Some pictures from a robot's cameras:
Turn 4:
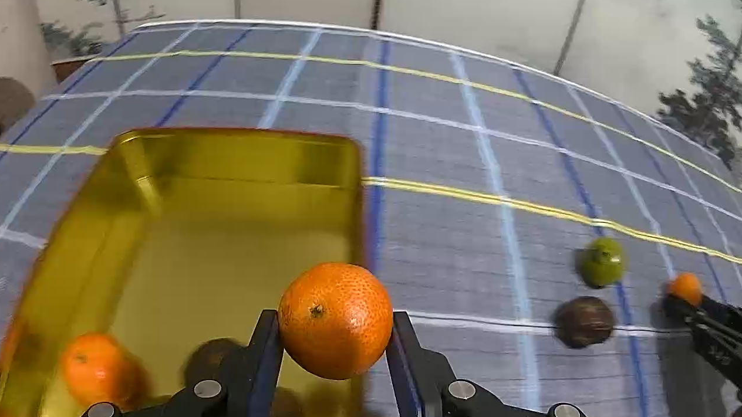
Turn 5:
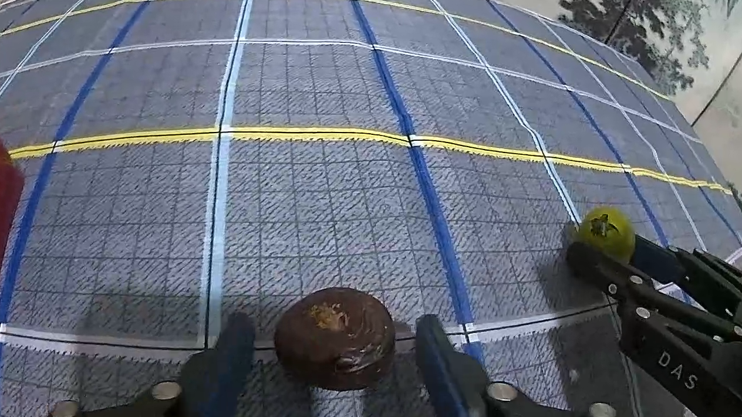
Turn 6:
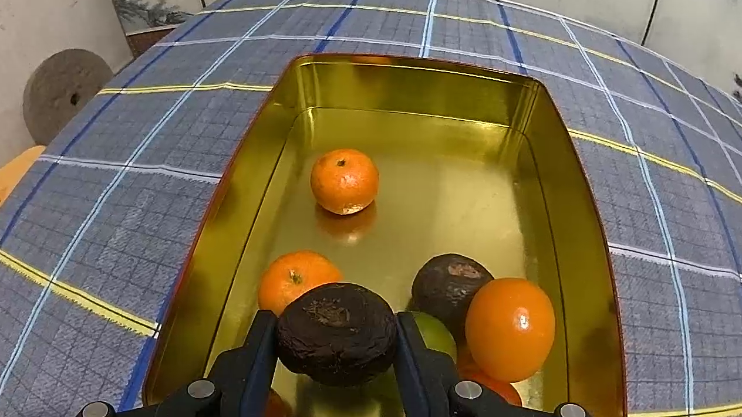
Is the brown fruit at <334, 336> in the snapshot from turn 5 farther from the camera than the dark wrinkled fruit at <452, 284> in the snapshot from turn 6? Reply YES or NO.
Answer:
NO
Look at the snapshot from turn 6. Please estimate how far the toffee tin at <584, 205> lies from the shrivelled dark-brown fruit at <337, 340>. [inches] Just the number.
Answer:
5.4
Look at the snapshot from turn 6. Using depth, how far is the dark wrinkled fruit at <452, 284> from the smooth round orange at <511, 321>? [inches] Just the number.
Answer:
1.5
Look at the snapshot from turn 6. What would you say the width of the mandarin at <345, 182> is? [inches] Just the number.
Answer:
1.5
